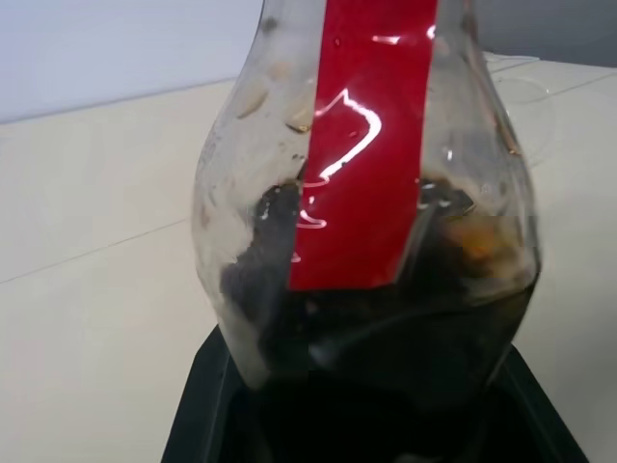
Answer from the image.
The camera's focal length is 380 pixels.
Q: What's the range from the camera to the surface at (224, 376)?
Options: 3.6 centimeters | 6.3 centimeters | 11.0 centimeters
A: 6.3 centimeters
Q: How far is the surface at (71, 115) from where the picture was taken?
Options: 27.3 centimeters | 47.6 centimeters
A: 47.6 centimeters
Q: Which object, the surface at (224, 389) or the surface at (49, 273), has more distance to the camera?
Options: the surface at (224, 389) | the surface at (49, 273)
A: the surface at (49, 273)
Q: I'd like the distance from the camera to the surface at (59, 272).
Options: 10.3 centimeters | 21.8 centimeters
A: 21.8 centimeters
